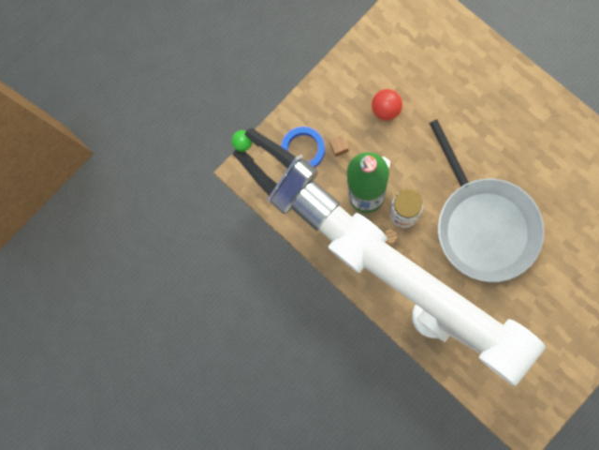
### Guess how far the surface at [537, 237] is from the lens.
150 cm

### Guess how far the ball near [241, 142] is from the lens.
123 cm

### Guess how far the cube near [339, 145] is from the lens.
157 cm

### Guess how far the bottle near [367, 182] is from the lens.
132 cm

